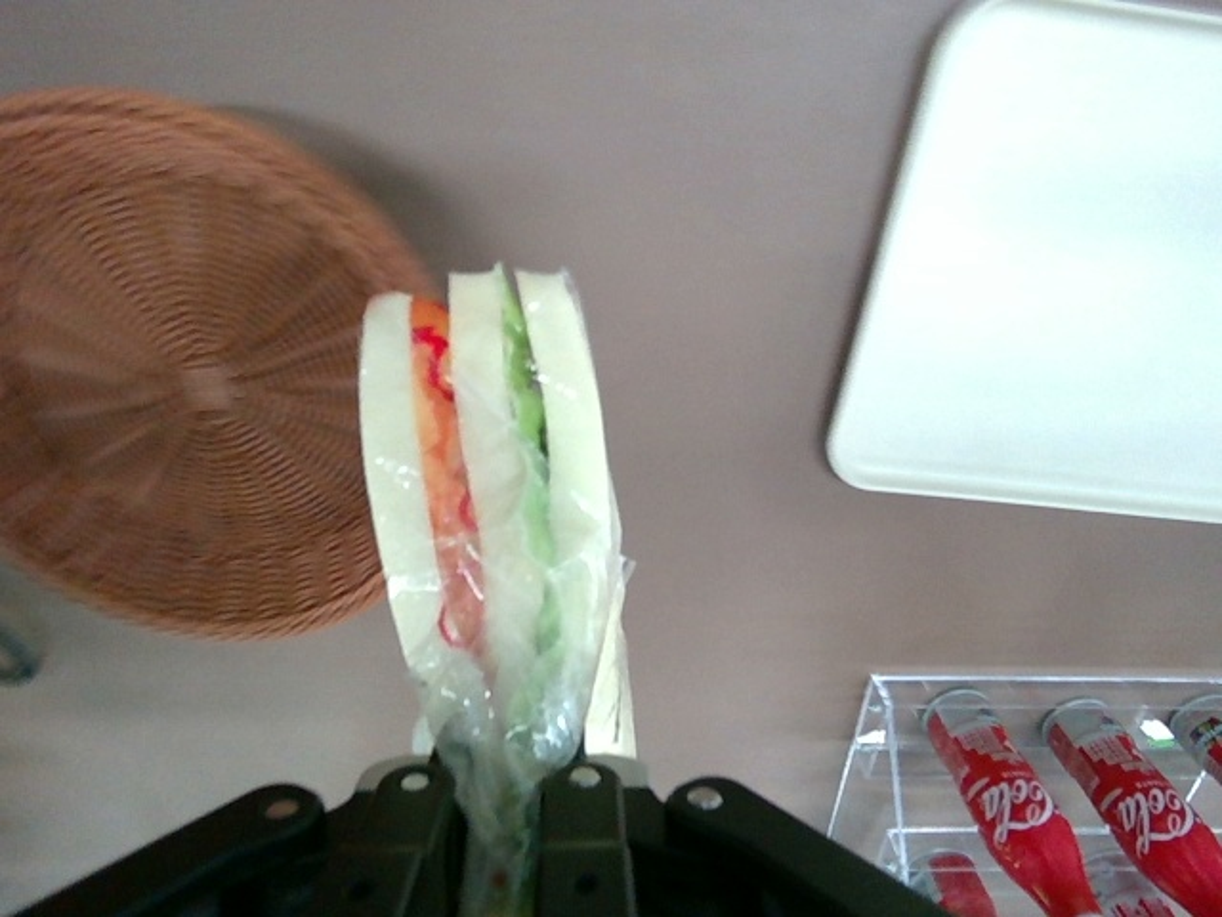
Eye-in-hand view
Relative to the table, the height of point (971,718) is 2.8 cm.
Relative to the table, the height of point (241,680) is 0.0 cm.
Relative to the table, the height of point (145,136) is 4.7 cm.
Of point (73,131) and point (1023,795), point (1023,795) is higher.
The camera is 40.6 cm above the table.
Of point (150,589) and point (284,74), point (150,589) is higher.
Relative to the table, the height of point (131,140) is 4.1 cm.
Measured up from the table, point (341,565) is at 3.7 cm.
